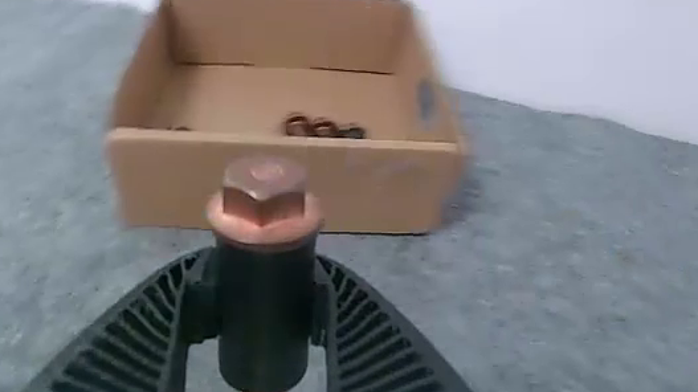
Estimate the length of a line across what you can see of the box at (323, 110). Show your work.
True size ≈ 19.8 cm
Edges: (114, 104), (454, 115)
Apparent size = √((454 - 114)² + (115 - 104)²) = 340 px
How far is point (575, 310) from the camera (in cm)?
32.7
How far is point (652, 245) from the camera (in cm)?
36.9
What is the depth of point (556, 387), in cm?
29.2
